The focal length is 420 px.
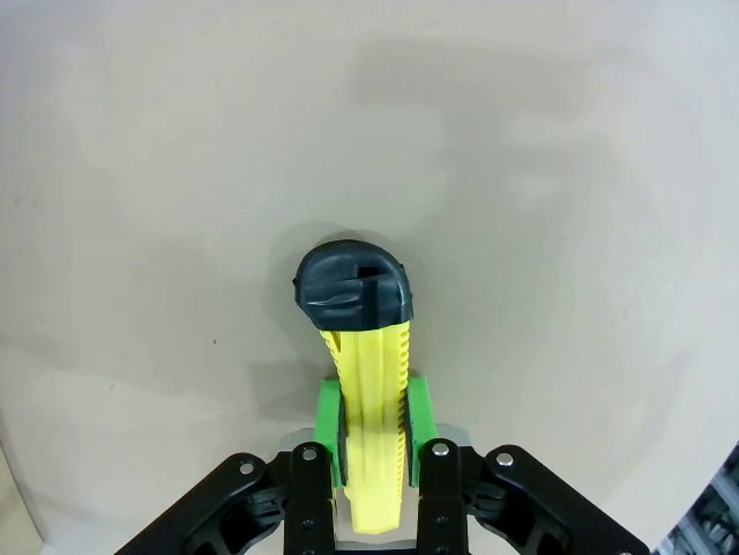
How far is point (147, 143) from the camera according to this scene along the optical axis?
122mm

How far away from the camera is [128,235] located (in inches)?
5.23

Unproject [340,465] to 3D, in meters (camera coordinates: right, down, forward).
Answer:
(-0.009, 0.052, 0.113)

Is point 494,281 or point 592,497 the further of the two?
point 592,497

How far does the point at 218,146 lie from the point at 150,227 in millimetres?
38

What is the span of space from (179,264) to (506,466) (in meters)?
0.123

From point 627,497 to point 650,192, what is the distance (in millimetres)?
185

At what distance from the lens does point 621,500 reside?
0.654 ft

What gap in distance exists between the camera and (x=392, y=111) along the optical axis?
123mm

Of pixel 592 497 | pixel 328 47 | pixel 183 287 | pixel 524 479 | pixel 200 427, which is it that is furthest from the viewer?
pixel 592 497

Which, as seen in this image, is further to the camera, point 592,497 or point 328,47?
point 592,497

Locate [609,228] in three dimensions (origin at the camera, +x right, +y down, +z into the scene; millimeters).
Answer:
(89, -21, 138)

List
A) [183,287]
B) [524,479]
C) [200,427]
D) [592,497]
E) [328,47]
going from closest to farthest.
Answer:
[524,479], [328,47], [183,287], [200,427], [592,497]

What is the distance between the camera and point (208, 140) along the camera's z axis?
123 mm

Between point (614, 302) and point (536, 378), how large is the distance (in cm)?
4.5

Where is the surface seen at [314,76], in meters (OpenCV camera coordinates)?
(-0.017, -0.064, 0.118)

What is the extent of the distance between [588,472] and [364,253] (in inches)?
6.70

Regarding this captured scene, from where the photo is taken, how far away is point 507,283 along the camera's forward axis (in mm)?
145

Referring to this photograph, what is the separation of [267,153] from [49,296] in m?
0.113

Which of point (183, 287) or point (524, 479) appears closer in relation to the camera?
point (524, 479)

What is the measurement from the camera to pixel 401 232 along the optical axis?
13.7 cm

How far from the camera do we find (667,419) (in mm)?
177

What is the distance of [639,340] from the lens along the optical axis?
0.157 metres
